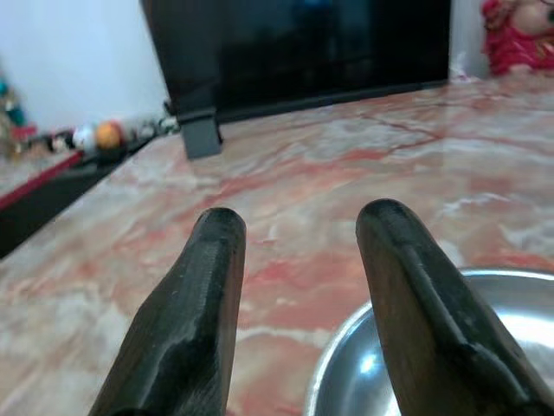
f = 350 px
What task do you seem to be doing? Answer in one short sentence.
I seem to be reaching toward a shiny metal dish on a marbled surface, though the exact task isn't clear.
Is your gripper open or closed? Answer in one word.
Open
Tell me the distance between pixel (526, 152) and the bowl at (519, 303). I need it in inches.
around 12.0 inches
Could you check if the bowl at (519, 303) is closer to the camera than 20 inches?
yep
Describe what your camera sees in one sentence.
Two dark gripper fingers extend over a pink and white marbled surface with a shiny metal dish at the lower right, a large black screen at the back, and blurry colorful items at the left and upper right.
